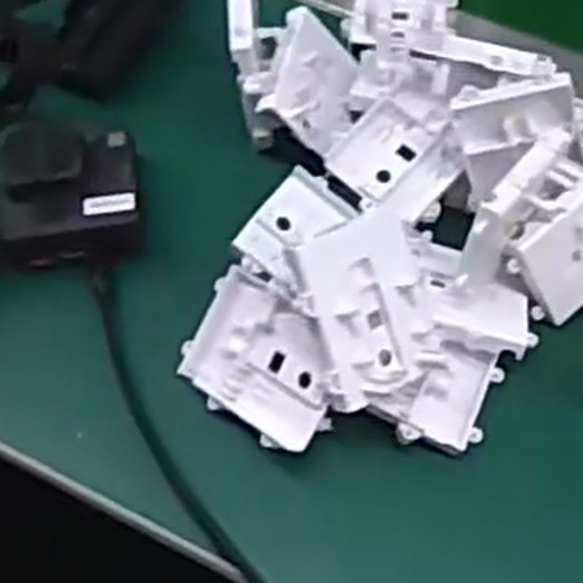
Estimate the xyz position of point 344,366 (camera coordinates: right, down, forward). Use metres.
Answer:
(0.024, 0.034, 0.487)

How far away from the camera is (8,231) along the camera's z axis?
565mm

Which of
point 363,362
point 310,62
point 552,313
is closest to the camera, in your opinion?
point 363,362

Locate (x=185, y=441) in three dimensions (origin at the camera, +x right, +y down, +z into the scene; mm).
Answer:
(-51, 72, 520)

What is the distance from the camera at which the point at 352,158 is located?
57.2 cm

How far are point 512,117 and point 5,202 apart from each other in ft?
0.87

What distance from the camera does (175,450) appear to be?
517mm

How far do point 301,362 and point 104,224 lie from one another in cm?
13.7

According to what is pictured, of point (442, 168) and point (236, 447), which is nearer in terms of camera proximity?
point (236, 447)

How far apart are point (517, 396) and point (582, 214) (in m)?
0.10

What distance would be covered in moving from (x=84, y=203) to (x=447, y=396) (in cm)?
21.3

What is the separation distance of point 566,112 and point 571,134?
0.01m

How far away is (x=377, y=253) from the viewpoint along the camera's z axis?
0.50 m

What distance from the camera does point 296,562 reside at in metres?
0.51

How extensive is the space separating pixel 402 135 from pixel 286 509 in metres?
0.21

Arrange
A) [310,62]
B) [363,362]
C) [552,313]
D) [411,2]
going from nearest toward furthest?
[363,362] → [552,313] → [310,62] → [411,2]

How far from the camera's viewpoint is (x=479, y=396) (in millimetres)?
523

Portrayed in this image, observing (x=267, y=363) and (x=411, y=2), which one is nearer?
(x=267, y=363)

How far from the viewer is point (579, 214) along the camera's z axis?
525 mm

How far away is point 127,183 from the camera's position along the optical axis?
23.00 inches

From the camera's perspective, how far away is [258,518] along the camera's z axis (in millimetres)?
509

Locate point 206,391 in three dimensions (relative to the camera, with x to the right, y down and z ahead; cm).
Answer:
(-4.1, 4.9, 53.2)

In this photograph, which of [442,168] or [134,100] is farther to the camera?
[134,100]
